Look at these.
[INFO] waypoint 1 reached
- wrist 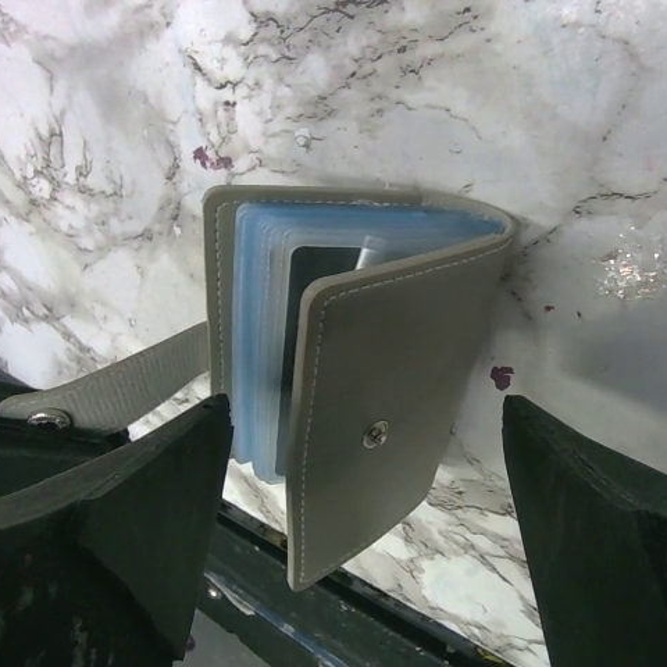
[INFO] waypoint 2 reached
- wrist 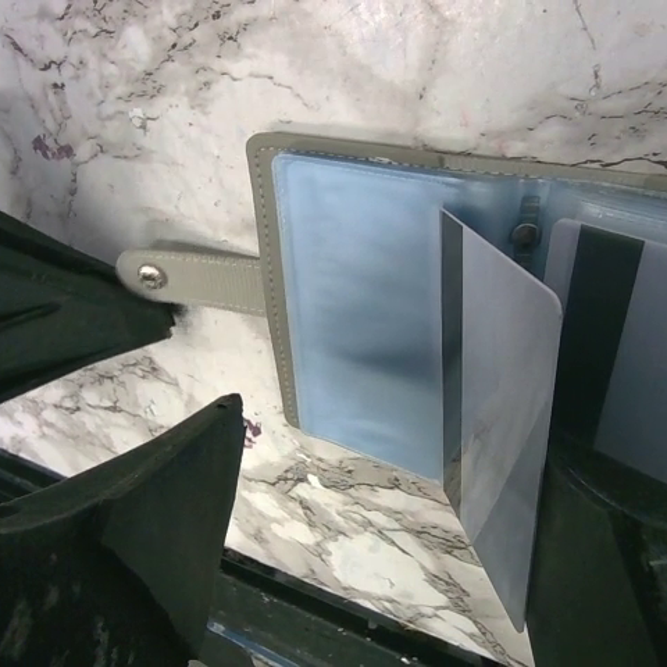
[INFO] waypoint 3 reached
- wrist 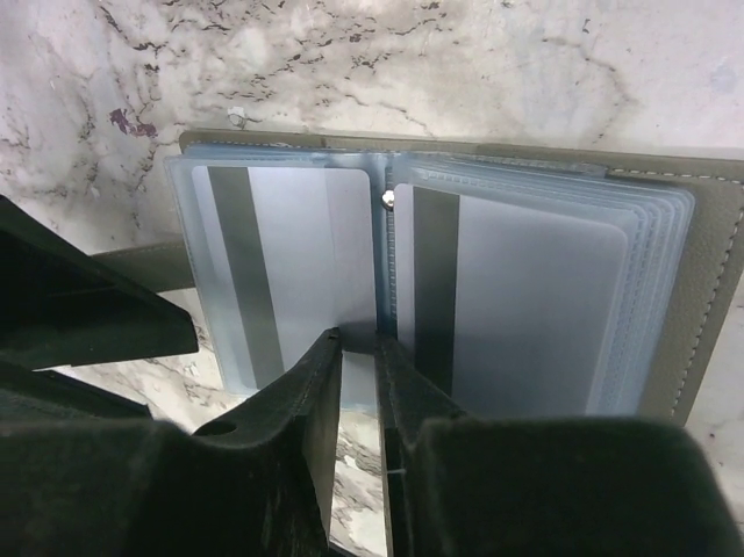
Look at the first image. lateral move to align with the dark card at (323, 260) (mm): 9 left
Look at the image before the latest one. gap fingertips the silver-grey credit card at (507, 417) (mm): 51
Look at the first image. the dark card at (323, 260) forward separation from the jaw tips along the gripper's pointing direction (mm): 16
